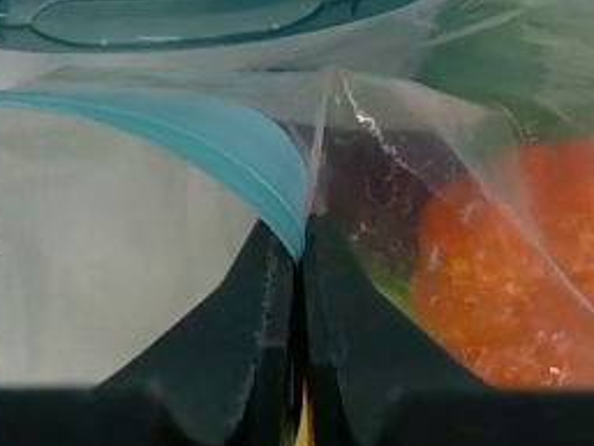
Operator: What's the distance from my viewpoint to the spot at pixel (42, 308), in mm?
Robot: 331 millimeters
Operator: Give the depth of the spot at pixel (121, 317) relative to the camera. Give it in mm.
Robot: 334 millimeters
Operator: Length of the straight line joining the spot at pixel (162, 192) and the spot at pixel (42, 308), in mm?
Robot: 59 millimeters
